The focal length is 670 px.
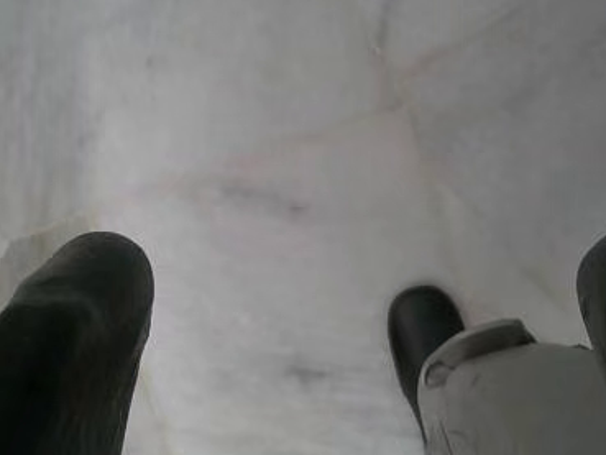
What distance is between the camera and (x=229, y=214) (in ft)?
1.978

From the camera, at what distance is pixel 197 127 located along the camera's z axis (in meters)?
0.601

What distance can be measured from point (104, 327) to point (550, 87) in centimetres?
56.6

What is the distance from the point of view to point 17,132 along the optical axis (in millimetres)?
616

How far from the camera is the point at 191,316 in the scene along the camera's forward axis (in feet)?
2.003

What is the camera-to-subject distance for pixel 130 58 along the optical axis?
1.976 feet

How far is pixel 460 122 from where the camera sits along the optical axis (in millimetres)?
584

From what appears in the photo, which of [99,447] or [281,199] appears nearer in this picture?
[99,447]

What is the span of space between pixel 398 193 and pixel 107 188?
262 millimetres

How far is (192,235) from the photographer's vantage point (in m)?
0.607

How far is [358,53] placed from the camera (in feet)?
1.928

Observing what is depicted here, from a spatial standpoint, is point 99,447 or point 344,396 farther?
point 344,396

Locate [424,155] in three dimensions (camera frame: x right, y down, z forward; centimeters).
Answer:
(10.7, -6.4, 58.8)

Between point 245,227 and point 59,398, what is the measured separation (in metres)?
0.535

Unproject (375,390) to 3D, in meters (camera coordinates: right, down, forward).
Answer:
(0.065, 0.146, 0.600)

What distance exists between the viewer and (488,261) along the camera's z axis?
0.589m

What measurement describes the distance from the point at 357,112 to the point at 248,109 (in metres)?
0.096

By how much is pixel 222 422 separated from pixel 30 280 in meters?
0.555

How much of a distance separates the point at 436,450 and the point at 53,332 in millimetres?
255

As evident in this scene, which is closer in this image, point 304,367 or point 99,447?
point 99,447

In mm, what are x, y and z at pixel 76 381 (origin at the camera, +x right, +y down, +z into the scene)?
(-24, 16, 71)
